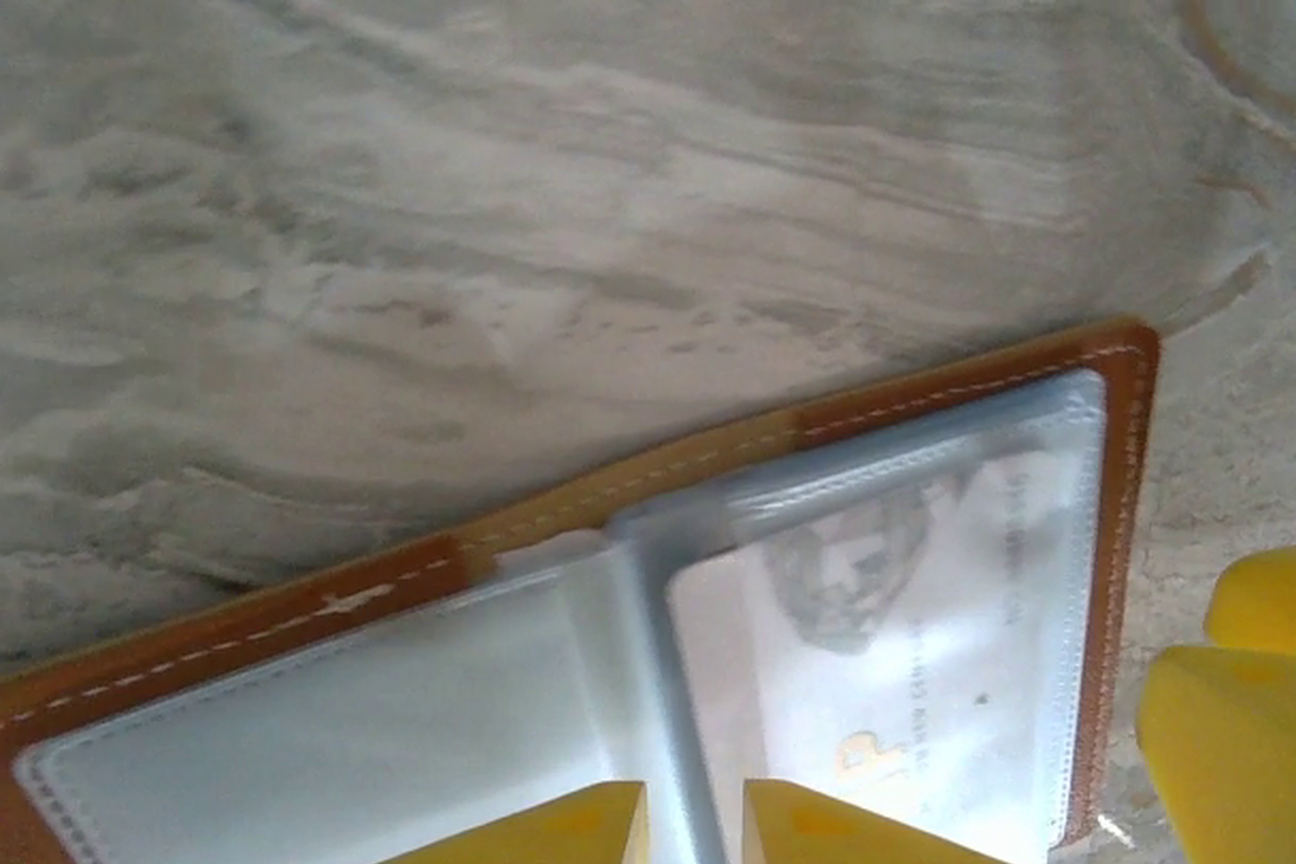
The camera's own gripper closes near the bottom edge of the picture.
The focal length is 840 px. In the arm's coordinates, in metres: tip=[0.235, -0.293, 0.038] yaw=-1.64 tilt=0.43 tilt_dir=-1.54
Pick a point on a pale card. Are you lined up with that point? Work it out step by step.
Pale card: pixel (907, 639)
Where the gripper would land: (646, 748)
Gap right in the image: about 0.039 m
Gap up in the image: about 0.006 m
Image right, in the arm's axes = (cos(yaw), sin(yaw)) = (cos(-1.64), sin(-1.64)) = (-0.069, -0.998)
Image up, in the arm's axes = (-sin(yaw), cos(yaw)) = (0.998, -0.069)
Move = gap right * image right + gap up * image up = 0.039 * (-0.069, -0.998) + 0.006 * (0.998, -0.069) = (0.003, -0.039) m
Target = tip + move = (0.235, -0.293) + (0.003, -0.039) = (0.238, -0.332) m
Distance to move = sqrt(0.003^2 + (-0.039)^2) = 0.039 m
Lined up (within 0.02 m)? 0.039 >= 0.02, so no
